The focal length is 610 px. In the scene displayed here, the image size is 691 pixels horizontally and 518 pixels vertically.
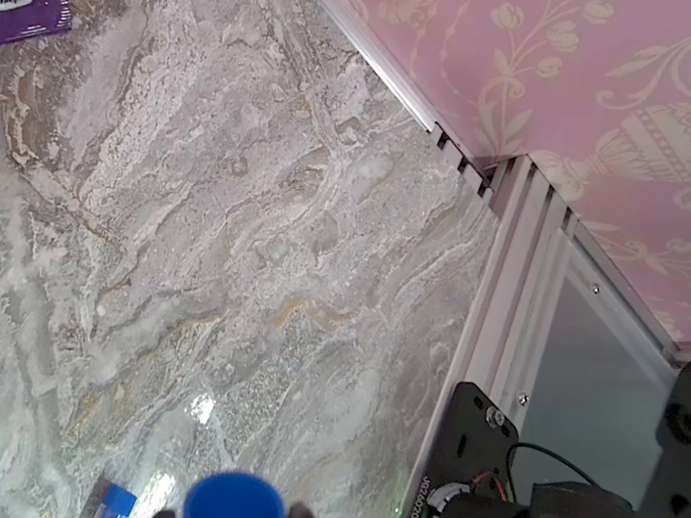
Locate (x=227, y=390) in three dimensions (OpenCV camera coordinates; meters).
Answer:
(-0.073, 0.072, 0.369)

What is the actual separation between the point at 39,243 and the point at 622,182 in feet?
1.642

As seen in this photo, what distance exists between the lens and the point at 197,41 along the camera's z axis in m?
0.380

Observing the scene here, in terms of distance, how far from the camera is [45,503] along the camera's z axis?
11.59 inches

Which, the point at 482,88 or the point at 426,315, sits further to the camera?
the point at 482,88

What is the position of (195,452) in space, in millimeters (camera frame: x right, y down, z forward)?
(-88, 102, 351)

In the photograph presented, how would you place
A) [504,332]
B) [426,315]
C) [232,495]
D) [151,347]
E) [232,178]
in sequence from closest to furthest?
[232,495] → [151,347] → [232,178] → [426,315] → [504,332]

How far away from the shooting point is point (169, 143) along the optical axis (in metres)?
0.358

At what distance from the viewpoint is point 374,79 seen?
1.592 feet

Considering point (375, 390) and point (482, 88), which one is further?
point (482, 88)

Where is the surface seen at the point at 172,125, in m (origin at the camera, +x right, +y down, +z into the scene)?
(-0.108, -0.077, 0.361)

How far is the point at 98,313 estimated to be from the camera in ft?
1.050

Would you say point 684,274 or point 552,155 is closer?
point 552,155

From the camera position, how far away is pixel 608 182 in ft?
1.976

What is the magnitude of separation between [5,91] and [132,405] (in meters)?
0.173

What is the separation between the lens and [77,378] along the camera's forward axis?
309mm

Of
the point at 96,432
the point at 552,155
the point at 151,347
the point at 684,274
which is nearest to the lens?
the point at 96,432

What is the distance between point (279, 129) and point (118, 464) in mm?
222

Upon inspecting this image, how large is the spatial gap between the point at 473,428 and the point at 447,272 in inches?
4.29

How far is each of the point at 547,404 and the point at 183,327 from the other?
34.8 centimetres

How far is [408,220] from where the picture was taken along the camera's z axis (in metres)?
0.490

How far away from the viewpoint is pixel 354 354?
1.440ft

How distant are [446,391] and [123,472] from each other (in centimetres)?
25.6
